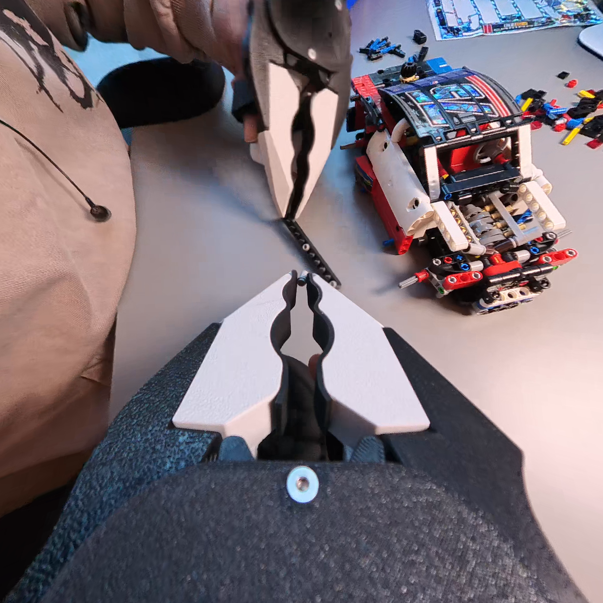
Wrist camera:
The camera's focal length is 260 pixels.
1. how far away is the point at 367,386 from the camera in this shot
0.073 m.
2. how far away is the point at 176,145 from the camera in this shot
0.316 m.
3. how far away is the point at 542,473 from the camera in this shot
0.149 m.
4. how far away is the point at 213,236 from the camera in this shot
0.250 m.
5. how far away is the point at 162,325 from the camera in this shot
0.218 m.
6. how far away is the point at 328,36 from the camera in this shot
0.193 m.
